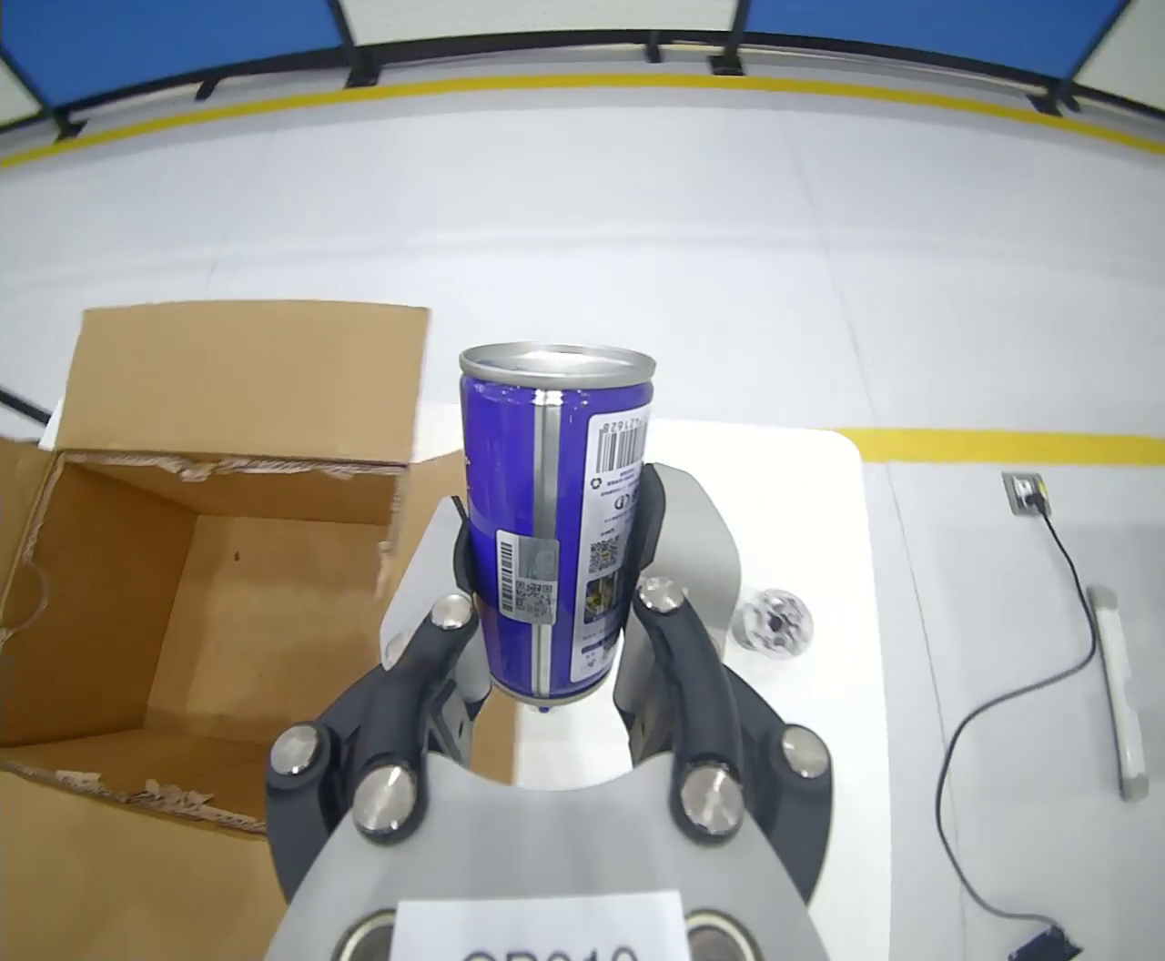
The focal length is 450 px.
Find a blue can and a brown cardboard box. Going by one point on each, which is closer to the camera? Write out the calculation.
Blue can: pixel (552, 419), depth ~ 8.4 cm
Brown cardboard box: pixel (220, 509), depth ~ 43.1 cm
Depths: 8.4 < 43.1
Closer to the camera: blue can
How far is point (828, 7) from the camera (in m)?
1.458
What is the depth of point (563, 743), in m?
0.387
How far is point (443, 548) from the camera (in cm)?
10.1
